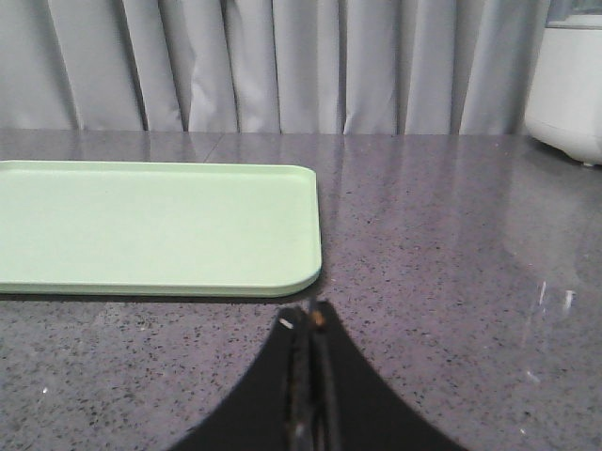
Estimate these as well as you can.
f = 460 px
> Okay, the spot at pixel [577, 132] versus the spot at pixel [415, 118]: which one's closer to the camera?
spot at pixel [577, 132]
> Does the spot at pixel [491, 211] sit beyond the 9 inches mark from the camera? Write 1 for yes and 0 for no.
1
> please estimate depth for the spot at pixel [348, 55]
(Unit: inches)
27.0
